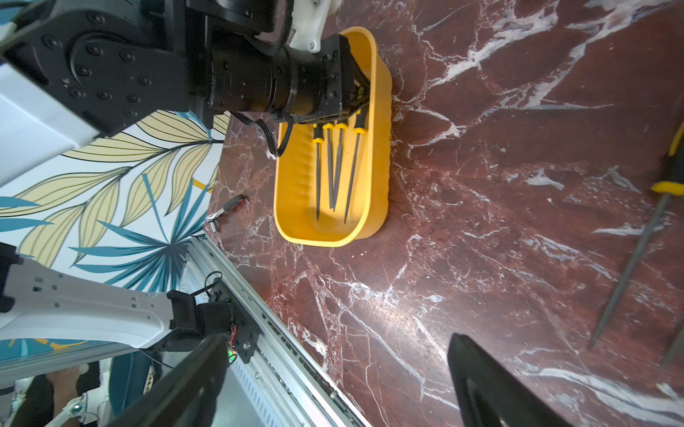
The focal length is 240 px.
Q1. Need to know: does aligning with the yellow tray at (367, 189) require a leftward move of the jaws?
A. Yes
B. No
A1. B

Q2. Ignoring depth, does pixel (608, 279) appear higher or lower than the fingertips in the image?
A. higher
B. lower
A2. A

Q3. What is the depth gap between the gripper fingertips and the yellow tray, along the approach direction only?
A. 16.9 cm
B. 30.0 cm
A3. A

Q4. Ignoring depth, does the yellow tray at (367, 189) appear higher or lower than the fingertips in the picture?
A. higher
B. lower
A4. A

